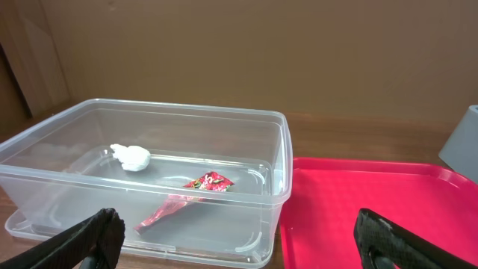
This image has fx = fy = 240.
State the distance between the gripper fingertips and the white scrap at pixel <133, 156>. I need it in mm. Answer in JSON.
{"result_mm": 331}
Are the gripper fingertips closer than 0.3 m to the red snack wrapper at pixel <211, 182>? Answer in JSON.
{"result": true}
